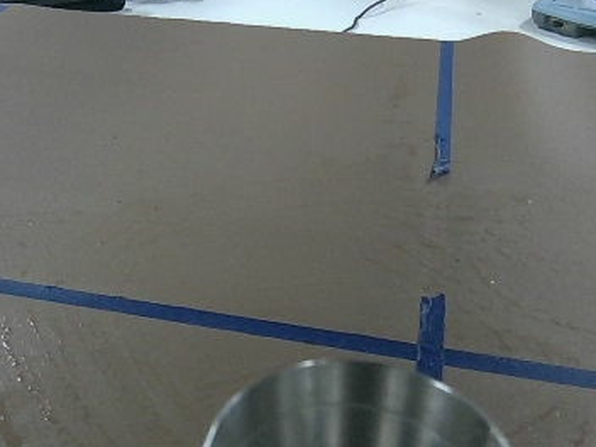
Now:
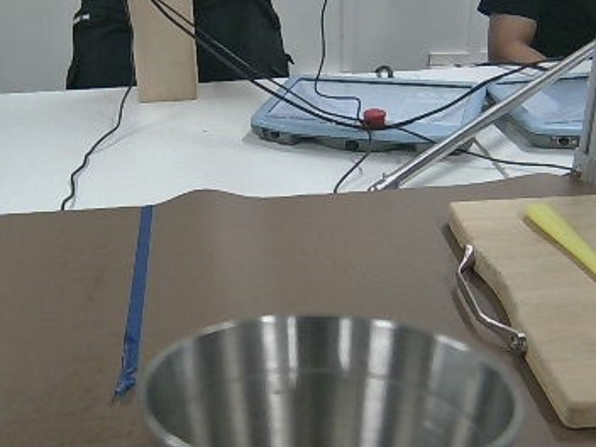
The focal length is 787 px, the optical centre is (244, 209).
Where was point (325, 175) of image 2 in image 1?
out of view
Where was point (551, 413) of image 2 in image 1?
out of view
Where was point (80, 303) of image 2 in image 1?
[386, 105]
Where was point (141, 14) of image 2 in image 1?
out of view
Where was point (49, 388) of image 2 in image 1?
[364, 161]
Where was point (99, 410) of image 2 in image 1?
[414, 185]
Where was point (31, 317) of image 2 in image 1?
[339, 108]
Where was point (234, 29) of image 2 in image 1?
out of view
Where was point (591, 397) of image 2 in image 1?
out of view
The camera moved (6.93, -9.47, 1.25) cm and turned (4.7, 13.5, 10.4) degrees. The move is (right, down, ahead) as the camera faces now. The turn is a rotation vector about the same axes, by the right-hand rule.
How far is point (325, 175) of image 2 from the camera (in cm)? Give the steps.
In image 1: out of view, so can't triangulate
Depth ≈ 95.2 cm
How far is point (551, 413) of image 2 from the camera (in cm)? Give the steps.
In image 1: out of view, so can't triangulate
Depth ≈ 41.3 cm
